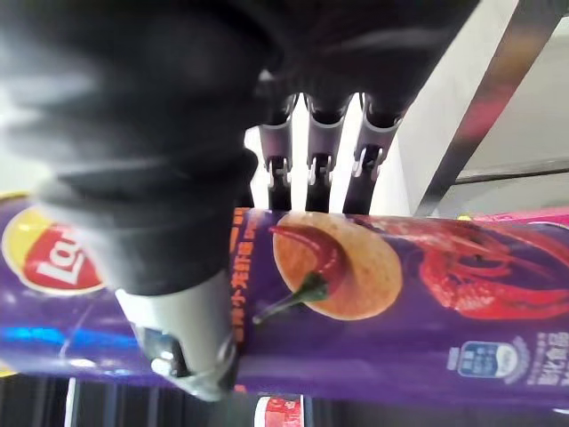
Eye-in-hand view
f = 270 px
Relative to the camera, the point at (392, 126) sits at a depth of 5 inches.
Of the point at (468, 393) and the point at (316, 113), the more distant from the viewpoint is the point at (316, 113).
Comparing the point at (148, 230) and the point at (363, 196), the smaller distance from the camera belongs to the point at (148, 230).
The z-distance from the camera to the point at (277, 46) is 2 inches.
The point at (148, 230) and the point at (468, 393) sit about 4 inches from each other.
